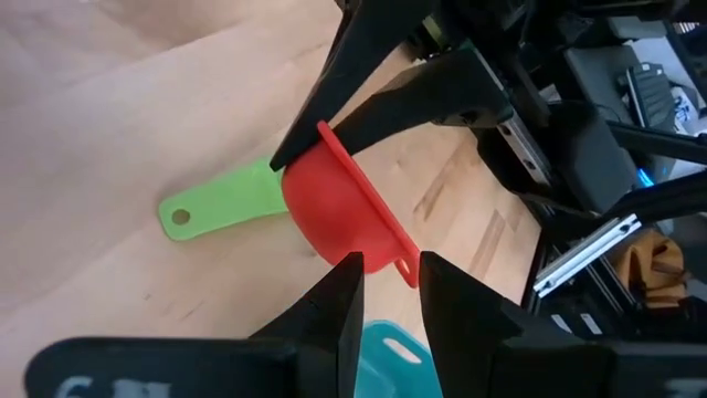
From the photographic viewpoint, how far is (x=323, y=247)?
12.5cm

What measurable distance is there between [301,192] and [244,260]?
0.469 feet

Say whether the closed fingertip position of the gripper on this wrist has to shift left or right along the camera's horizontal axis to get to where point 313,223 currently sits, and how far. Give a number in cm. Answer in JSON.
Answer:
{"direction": "left", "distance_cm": 2.5}

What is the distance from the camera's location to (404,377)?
0.879 feet

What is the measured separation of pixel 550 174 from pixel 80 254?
0.794 ft

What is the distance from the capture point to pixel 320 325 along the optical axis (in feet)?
0.21

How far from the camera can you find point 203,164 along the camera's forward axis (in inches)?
9.90

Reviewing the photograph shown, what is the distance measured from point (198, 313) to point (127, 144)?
11.6cm

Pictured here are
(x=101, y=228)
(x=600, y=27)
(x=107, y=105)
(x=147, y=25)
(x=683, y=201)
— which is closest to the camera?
(x=101, y=228)

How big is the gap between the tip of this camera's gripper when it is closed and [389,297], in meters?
0.21

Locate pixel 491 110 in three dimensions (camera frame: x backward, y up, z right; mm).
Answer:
(-121, 32, 46)

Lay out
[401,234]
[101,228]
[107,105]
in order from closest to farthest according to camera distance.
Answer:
[401,234]
[101,228]
[107,105]

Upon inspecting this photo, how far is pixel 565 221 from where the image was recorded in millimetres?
501

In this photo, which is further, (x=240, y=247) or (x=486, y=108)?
(x=240, y=247)

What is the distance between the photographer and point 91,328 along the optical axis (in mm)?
186

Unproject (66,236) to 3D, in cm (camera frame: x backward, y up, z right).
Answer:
(-19.2, -1.8, -15.8)

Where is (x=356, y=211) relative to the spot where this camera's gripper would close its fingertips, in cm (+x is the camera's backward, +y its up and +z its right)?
(-0.9, 1.6, -1.0)

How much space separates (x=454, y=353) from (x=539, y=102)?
10.1cm

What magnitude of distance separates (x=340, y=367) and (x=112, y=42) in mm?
278

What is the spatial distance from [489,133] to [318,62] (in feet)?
0.76

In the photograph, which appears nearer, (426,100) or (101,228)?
(426,100)

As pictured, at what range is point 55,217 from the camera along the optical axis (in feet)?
0.63

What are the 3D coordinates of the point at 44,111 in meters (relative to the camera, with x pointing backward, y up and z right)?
(-0.205, 0.053, -0.181)

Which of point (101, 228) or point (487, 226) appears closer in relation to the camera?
point (101, 228)

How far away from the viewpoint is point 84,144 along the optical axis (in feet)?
0.69

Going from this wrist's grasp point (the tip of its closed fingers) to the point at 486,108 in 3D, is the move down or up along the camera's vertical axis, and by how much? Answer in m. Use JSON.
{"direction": "up", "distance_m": 0.051}

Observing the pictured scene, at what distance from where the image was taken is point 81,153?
0.21m
